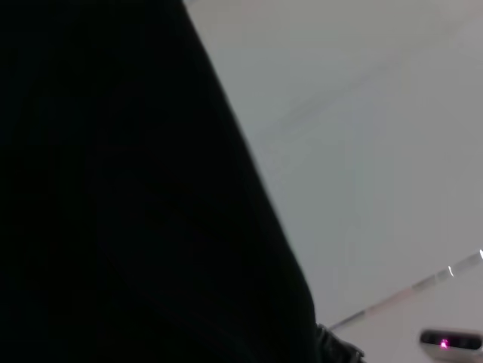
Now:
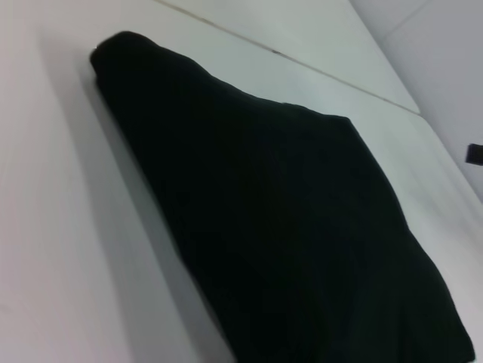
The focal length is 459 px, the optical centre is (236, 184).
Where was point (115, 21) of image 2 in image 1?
out of view
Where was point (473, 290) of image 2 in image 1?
out of view
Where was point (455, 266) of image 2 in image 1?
out of view
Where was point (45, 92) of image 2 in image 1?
out of view
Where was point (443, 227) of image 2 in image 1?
out of view
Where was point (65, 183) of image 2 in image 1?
out of view
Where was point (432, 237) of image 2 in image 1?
out of view
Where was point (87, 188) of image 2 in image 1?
out of view
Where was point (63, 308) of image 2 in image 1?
out of view
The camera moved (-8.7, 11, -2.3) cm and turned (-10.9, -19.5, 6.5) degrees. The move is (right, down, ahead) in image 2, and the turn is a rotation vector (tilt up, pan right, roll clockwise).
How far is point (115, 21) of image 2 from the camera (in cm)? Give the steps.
Same point in image 1: out of view, so can't triangulate
Estimated depth ≈ 30.3 cm
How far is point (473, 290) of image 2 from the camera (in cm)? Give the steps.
Same point in image 1: out of view, so can't triangulate
Estimated depth ≈ 51.0 cm
